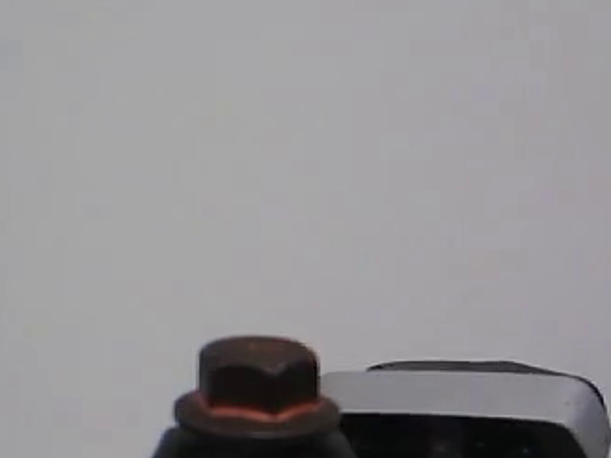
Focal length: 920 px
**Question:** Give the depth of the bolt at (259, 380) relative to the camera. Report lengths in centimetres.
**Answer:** Estimated at 10.5 cm.

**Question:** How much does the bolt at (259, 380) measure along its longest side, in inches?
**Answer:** Estimated 0.6 in.

